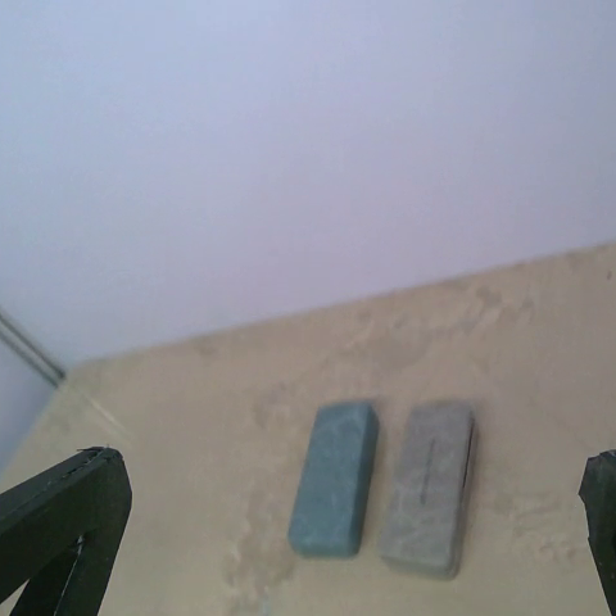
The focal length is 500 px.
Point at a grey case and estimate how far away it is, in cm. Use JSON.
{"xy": [422, 533], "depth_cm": 42.8}
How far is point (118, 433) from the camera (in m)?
0.74
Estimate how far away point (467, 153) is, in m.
0.60
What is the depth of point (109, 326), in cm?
87.0
